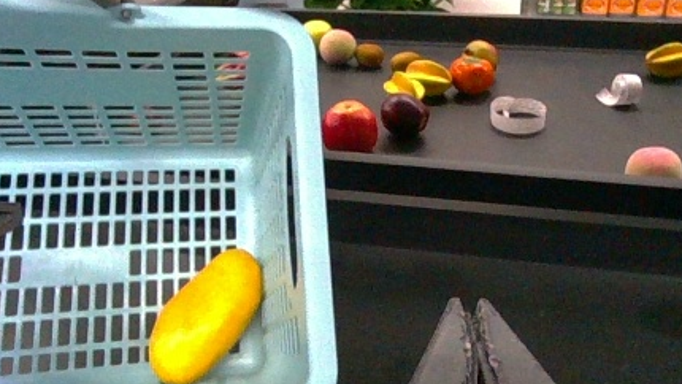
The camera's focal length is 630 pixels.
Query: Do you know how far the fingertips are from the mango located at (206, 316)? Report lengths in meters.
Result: 0.447 m.
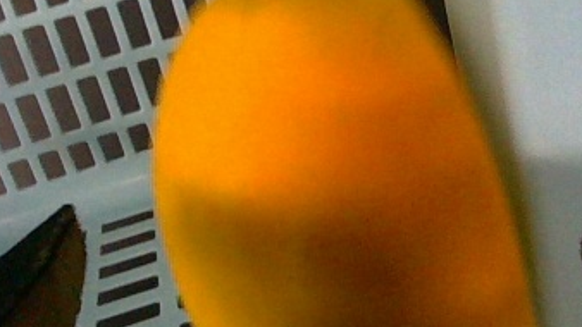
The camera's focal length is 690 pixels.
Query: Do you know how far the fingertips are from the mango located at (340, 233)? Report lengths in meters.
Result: 0.012 m.
